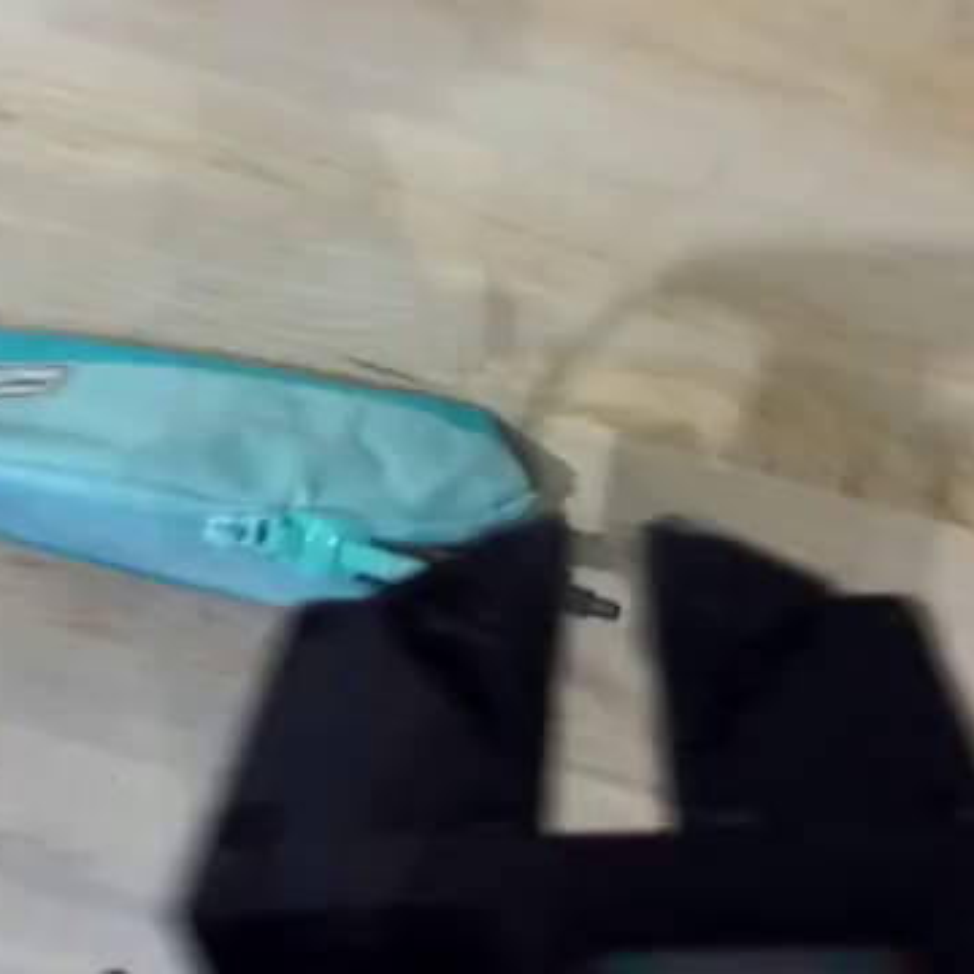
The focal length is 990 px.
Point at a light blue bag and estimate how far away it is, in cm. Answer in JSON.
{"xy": [252, 482], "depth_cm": 31.4}
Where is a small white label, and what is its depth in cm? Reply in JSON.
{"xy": [1, 380], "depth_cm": 34.1}
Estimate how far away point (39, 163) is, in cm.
38.2
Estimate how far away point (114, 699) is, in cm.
40.4
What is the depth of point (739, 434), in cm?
37.5
